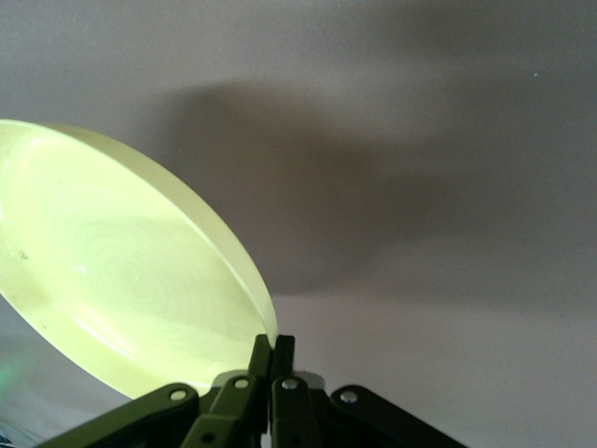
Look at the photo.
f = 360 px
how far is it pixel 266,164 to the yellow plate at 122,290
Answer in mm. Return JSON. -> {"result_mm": 130}
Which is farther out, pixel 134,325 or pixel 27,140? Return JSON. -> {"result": "pixel 134,325"}
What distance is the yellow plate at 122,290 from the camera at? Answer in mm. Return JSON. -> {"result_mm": 191}
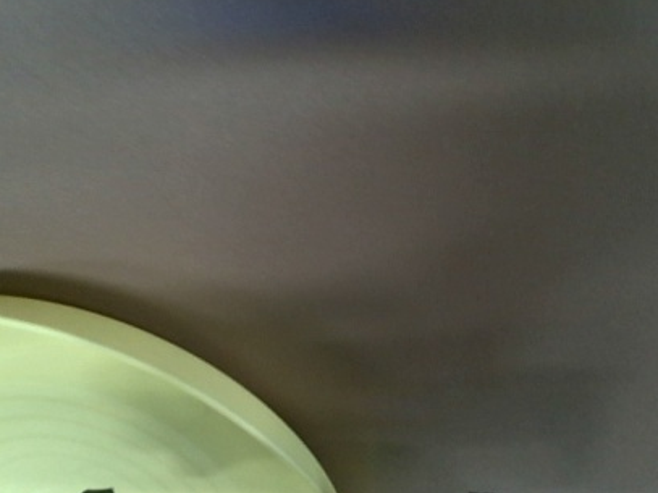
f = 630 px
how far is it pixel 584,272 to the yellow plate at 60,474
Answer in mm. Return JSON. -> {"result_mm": 151}
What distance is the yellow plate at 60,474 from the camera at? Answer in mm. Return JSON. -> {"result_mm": 177}
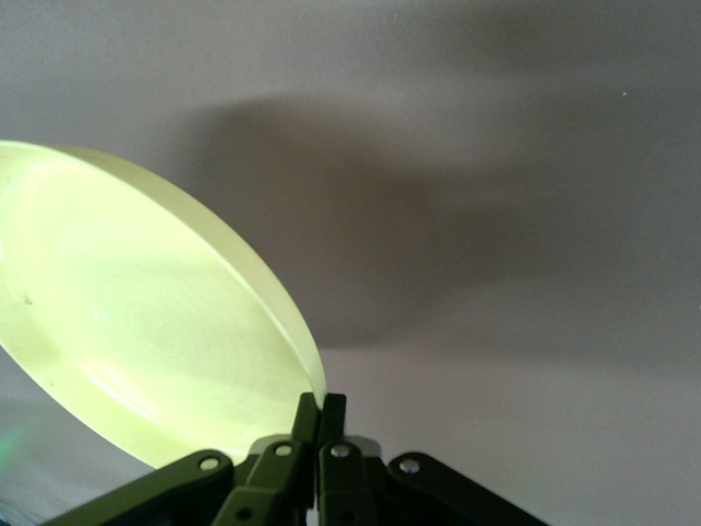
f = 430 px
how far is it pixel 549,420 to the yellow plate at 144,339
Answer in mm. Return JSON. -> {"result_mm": 280}
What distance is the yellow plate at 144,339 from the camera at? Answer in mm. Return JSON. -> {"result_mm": 189}
